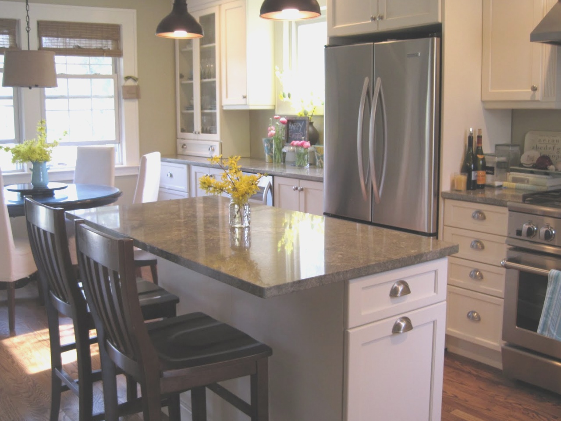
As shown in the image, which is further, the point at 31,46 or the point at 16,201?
the point at 31,46

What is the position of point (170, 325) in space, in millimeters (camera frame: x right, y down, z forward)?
(-374, 392, 2145)

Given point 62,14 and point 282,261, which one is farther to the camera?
point 62,14

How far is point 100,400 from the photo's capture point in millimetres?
3074

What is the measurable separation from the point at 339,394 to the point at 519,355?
156 cm

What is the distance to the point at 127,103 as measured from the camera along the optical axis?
595 cm

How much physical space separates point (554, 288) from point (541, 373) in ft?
1.51

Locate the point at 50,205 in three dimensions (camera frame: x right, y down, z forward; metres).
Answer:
(-1.48, -0.03, 4.04)

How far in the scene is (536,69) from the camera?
3.31m

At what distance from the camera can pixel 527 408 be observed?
2.92 metres

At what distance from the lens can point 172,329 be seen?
2109mm

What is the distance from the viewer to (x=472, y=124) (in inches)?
141

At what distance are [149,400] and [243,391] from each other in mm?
666

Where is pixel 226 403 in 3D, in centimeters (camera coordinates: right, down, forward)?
(-21, 76, 248)

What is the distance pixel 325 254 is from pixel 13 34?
4.44m

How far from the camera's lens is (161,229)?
8.17 feet

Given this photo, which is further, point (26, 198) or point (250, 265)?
point (26, 198)

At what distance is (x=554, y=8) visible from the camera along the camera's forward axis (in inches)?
123

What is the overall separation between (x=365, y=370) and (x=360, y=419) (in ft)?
0.51

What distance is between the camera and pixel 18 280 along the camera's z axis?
4935mm

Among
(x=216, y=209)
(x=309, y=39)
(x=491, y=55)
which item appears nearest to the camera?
(x=216, y=209)

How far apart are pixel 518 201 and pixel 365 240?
3.98 feet

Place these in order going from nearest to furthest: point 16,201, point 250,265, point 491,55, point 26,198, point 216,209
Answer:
point 250,265, point 26,198, point 216,209, point 491,55, point 16,201
